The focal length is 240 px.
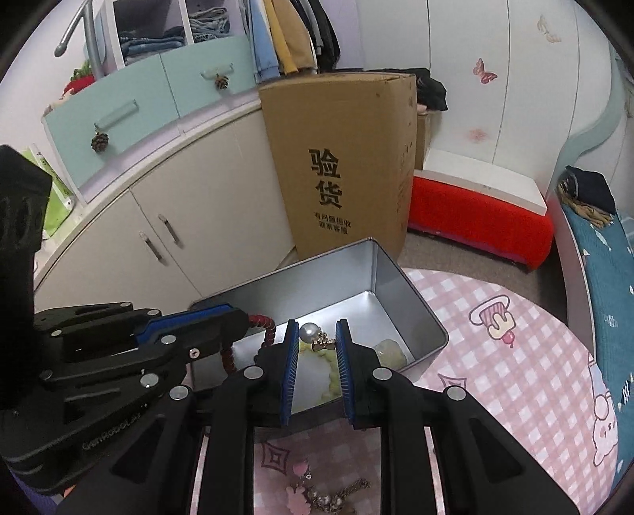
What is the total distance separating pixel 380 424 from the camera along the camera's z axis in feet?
0.212

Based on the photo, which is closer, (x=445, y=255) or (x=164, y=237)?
(x=164, y=237)

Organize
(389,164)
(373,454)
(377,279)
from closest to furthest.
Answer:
1. (373,454)
2. (377,279)
3. (389,164)

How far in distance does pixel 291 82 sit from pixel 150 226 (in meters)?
0.584

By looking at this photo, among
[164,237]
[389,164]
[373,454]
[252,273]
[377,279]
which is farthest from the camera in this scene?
[252,273]

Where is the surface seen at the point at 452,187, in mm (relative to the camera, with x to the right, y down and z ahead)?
(590, -311, 929)

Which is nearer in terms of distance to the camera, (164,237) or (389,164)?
(164,237)

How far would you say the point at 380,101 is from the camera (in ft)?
1.668

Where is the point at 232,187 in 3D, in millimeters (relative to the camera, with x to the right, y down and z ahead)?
(-276, -231, 750)

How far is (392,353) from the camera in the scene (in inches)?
6.90

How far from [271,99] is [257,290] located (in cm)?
72.1

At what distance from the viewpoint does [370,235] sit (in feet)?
2.885

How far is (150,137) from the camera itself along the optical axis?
1.728 feet

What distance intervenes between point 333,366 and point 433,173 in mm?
1042

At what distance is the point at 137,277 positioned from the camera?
0.529m

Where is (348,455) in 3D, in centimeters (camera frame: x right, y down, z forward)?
(2.2, 13.7, 12.8)

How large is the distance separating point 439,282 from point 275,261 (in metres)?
0.928

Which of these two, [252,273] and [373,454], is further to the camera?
[252,273]

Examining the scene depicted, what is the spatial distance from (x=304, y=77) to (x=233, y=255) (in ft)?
2.336

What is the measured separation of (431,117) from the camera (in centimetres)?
103.1

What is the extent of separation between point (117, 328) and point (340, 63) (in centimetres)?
137.8

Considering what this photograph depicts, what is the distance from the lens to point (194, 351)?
9.2 cm

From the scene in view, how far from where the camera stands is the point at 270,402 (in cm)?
6.8
